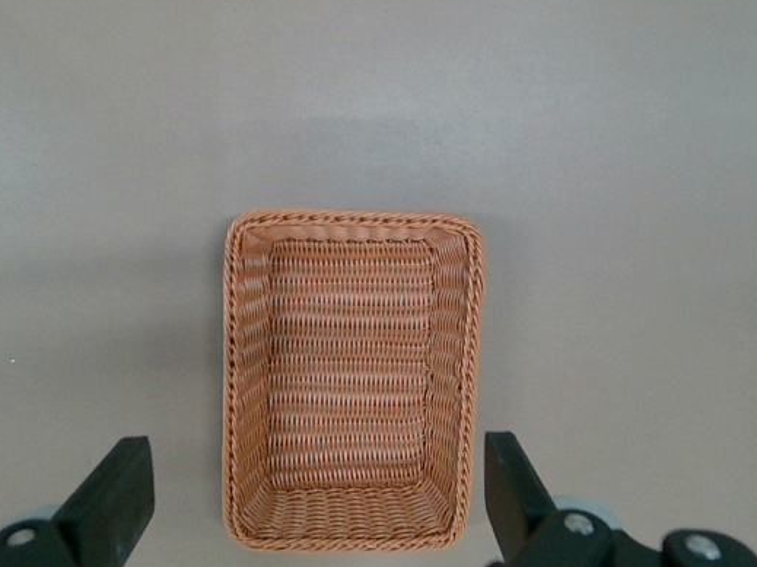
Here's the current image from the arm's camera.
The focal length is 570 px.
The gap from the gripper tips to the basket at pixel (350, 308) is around 42.8 cm.
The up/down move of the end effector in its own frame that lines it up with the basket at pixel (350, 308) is 6.3 cm down.
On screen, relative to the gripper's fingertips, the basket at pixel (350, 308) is higher.
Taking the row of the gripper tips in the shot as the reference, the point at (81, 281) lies above it.
